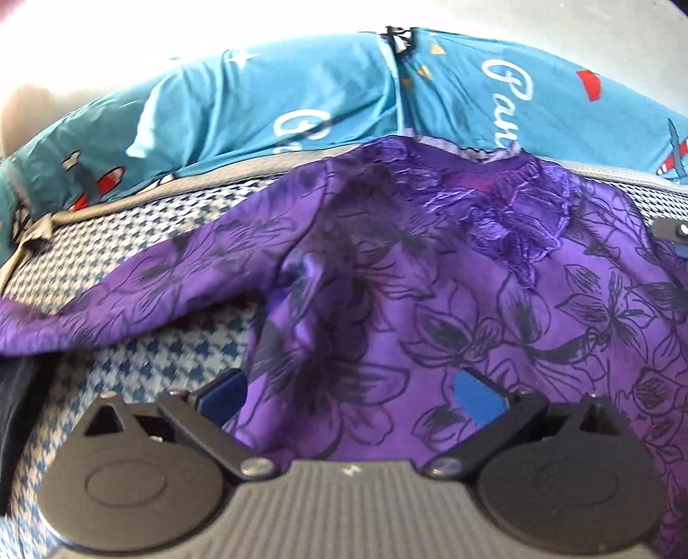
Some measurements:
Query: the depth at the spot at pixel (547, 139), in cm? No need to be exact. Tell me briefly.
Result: The camera sees the spot at pixel (547, 139) at a depth of 38 cm.
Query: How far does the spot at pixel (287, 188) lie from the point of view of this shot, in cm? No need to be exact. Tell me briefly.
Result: The spot at pixel (287, 188) lies at roughly 28 cm from the camera.
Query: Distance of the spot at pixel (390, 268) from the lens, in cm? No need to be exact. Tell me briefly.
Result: The depth of the spot at pixel (390, 268) is 24 cm.
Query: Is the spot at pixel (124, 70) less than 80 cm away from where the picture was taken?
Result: yes
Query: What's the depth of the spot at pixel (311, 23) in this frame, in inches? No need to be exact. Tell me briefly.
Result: Seen from the camera, the spot at pixel (311, 23) lies at a depth of 13 in.
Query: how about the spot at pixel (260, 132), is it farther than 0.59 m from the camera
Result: no
